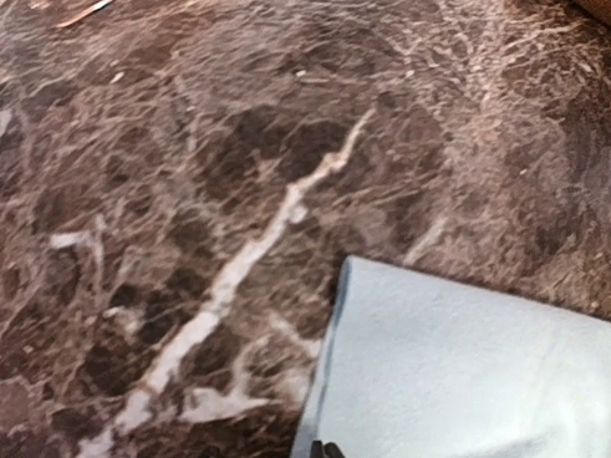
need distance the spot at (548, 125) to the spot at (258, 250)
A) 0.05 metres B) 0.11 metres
B)
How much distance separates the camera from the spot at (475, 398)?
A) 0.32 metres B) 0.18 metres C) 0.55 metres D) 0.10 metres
D)
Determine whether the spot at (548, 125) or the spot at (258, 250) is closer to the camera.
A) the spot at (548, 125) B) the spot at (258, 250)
B)
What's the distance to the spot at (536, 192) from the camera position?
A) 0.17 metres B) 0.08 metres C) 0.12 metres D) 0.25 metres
C)
